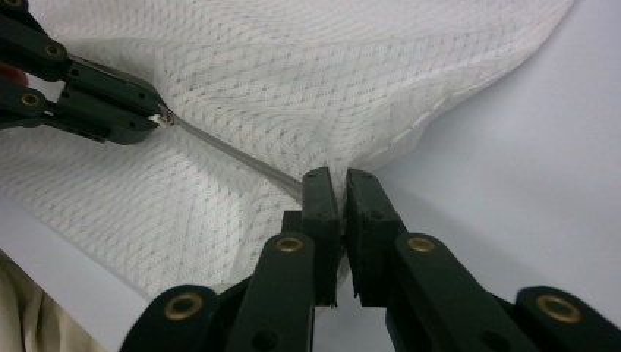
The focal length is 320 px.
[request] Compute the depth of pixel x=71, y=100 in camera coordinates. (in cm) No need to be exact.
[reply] 13 cm
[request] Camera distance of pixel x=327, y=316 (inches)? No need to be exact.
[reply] 6 in
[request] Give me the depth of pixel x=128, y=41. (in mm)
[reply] 175 mm
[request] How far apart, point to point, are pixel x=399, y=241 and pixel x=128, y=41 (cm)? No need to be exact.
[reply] 18 cm
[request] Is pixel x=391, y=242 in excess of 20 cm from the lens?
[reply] nope
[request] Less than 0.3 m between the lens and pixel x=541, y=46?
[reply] yep
